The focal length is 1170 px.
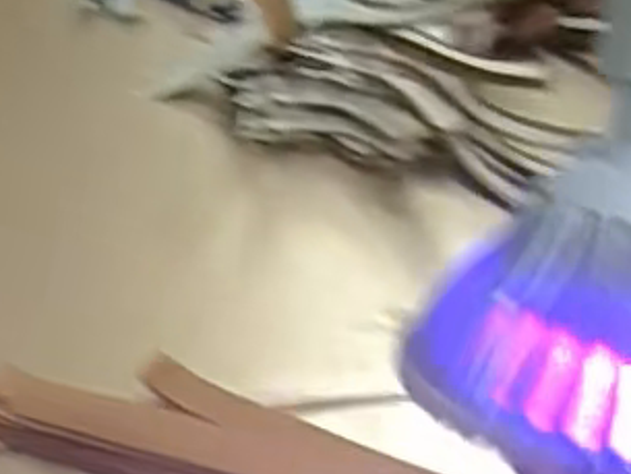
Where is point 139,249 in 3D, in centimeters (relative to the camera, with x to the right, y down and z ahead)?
(-9.4, 0.7, 63.7)

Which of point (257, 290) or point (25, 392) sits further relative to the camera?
point (257, 290)

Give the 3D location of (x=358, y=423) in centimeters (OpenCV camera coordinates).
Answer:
(2.0, 8.5, 53.7)

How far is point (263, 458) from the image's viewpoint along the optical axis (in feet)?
1.630

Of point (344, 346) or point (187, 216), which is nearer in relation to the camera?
point (344, 346)

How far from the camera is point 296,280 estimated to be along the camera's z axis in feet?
2.030

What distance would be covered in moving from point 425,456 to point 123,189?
23.6 cm

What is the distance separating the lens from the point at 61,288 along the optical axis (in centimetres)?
62.5

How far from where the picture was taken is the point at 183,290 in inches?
24.67

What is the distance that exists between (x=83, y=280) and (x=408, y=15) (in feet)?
0.757

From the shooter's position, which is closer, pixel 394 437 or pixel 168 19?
pixel 394 437

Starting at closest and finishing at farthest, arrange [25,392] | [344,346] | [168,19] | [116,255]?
1. [25,392]
2. [344,346]
3. [116,255]
4. [168,19]

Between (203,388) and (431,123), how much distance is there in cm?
21.5

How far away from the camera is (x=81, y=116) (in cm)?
69.0

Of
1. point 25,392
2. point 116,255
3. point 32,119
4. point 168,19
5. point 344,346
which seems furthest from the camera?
point 168,19

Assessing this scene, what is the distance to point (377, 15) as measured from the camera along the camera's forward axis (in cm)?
66.4

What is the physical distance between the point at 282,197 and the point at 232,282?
5.9 centimetres

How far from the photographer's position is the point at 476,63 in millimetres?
661

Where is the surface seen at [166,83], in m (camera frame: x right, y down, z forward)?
(-0.090, -0.093, 0.720)

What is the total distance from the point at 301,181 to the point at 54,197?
13.4 centimetres

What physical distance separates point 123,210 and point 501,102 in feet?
0.714

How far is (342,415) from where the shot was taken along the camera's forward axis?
53.8 centimetres

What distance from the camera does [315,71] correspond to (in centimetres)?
67.2
